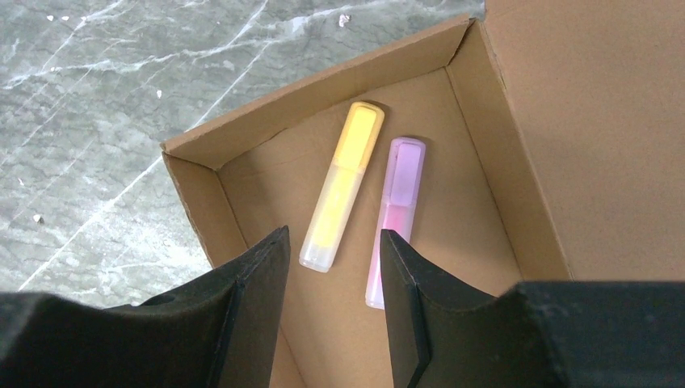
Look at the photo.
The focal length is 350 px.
Laterally, the box seen at [535, 93] lies away from the gripper tips by 0.11 m to the right.
The side of the gripper that the yellow marker seen at [364, 116] is on is the right.
Moving straight along its axis, the tool tip reaches the level of the purple marker seen at [407, 149] after 0.09 m.
